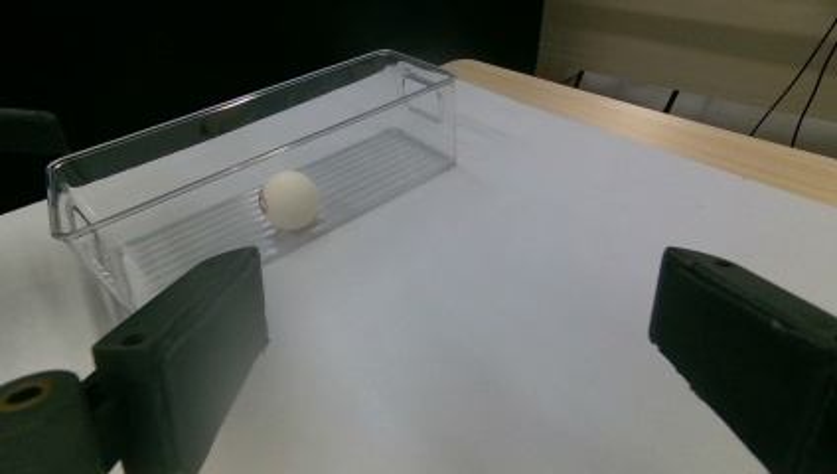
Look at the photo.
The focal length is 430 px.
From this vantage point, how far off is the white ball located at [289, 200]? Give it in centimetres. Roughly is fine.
27 cm
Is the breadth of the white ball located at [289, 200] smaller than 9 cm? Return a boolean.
true
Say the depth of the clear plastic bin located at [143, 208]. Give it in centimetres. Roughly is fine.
21 cm
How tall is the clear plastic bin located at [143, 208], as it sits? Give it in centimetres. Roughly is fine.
7 cm
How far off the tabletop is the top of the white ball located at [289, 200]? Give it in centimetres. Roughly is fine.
6 cm
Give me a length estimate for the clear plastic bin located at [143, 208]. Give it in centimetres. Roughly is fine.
24 cm
